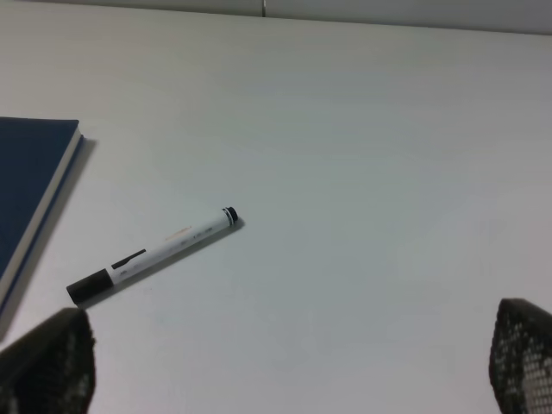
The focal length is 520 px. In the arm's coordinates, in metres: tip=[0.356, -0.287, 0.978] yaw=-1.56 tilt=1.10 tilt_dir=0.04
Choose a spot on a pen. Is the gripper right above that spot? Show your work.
Pen: pixel (153, 255)
Going straight down, the gripper lands: below the picture
Gap right in the picture ≈ -0.113 m
Gap up in the picture ≈ 0.187 m
Picture right, in the arm's axes = (cos(yaw), sin(yaw)) = (cos(-1.56), sin(-1.56)) = (0.011, -1.000)
Picture up, in the arm's axes = (-sin(yaw), cos(yaw)) = (1.000, 0.011)
Move = gap right × picture right + gap up × picture up = -0.113 × (0.011, -1.000) + 0.187 × (1.000, 0.011) = (0.186, 0.115) m
New position = tip + move = (0.356, -0.287) + (0.186, 0.115) = (0.542, -0.172) m
Length of the move = √(0.186² + 0.115²) = 0.219 m
Lined up (within 0.02 m)? 0.219 ≥ 0.02, so no
